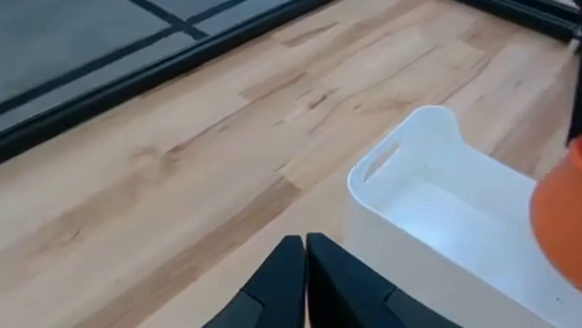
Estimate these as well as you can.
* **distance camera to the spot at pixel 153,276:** 14 in
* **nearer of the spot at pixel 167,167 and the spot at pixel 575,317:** the spot at pixel 575,317
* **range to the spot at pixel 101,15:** 87 in
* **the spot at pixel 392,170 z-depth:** 16 in
